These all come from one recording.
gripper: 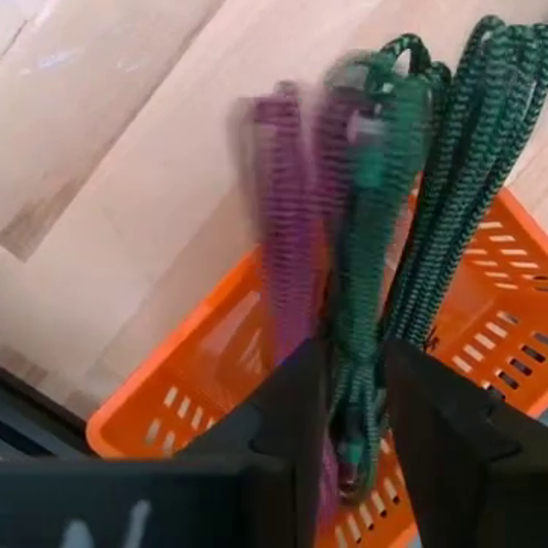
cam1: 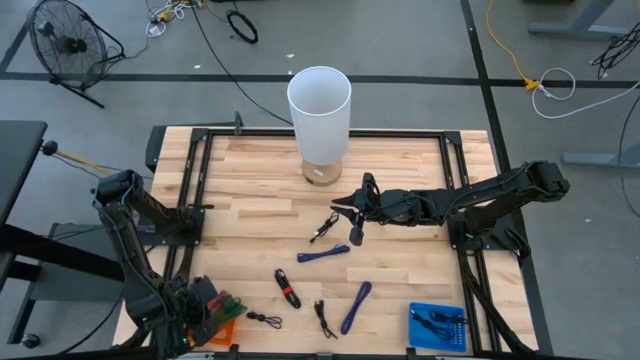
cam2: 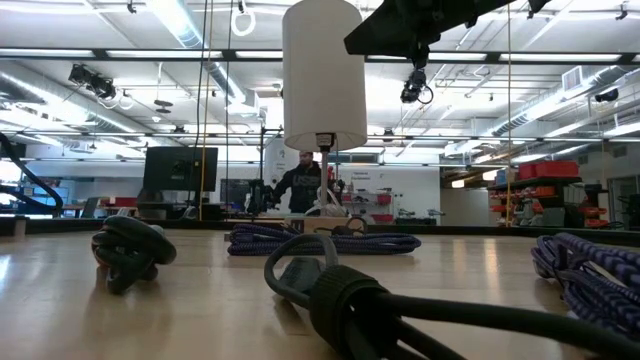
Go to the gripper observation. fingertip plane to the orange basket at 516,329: 84 mm
